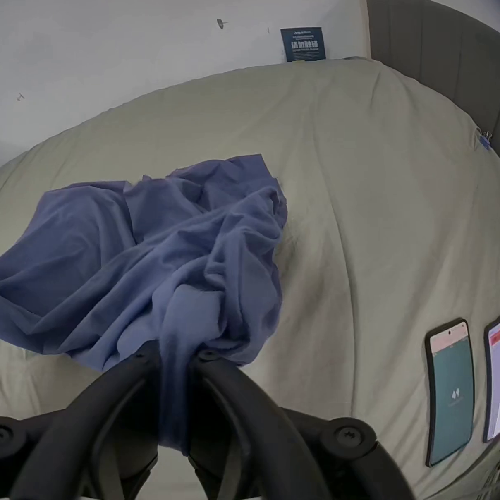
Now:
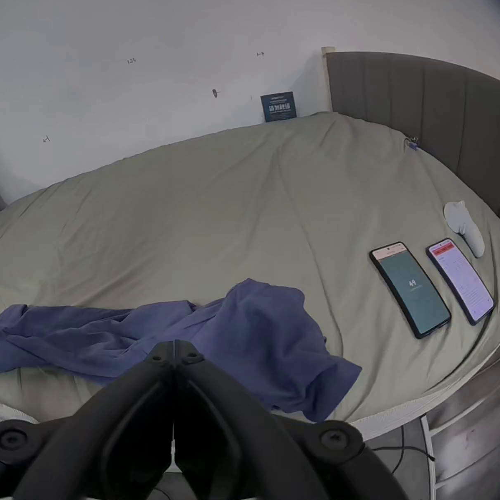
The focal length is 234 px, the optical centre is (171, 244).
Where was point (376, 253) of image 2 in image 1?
[435, 340]
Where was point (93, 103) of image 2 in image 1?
[67, 48]
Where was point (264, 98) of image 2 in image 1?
[284, 31]
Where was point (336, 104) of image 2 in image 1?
[378, 51]
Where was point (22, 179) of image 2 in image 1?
[4, 143]
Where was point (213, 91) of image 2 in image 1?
[218, 21]
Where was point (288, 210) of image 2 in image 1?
[328, 232]
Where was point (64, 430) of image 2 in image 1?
on the gripper
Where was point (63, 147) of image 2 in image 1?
[41, 103]
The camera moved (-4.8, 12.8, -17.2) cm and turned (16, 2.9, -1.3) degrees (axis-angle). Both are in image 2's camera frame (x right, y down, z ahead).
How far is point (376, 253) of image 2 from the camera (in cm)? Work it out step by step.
In image 1: (435, 340)
Lens distortion: too large to triangulate
Estimated depth: about 27.9 cm
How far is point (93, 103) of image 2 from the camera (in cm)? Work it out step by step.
In image 1: (67, 48)
Lens distortion: too large to triangulate
Estimated depth: about 104.8 cm
